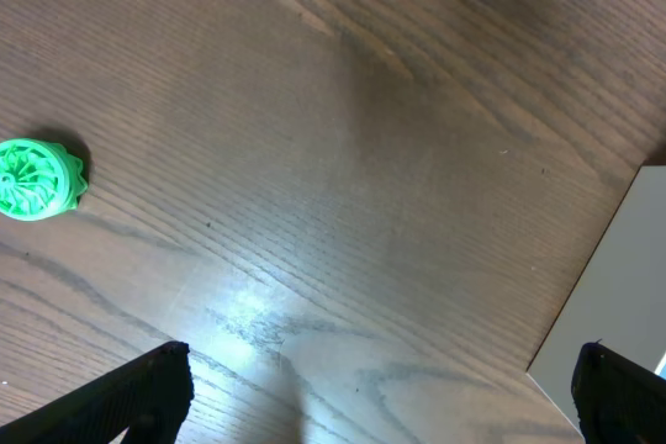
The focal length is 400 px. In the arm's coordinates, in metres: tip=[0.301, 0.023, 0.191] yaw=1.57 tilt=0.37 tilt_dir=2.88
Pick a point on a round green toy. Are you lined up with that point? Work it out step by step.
Round green toy: at (35, 184)
Where the gripper would land: (347, 240)
Offset right in the picture ≈ -0.198 m
Offset up in the picture ≈ 0.040 m
Picture right, in the arm's axes = (cos(yaw), sin(yaw)) = (cos(1.57), sin(1.57)) = (0.001, 1.000)
Picture up, in the arm's axes = (-sin(yaw), cos(yaw)) = (-1.000, 0.001)
Move = offset right × picture right + offset up × picture up = -0.198 × (0.001, 1.000) + 0.040 × (-1.000, 0.001) = (-0.040, -0.198) m
New position = tip + move = (0.301, 0.023) + (-0.040, -0.198) = (0.261, -0.175) m
Distance to move = √((-0.040)² + (-0.198)²) = 0.202 m
Lined up (within 0.02 m)? 0.202 ≥ 0.02, so no
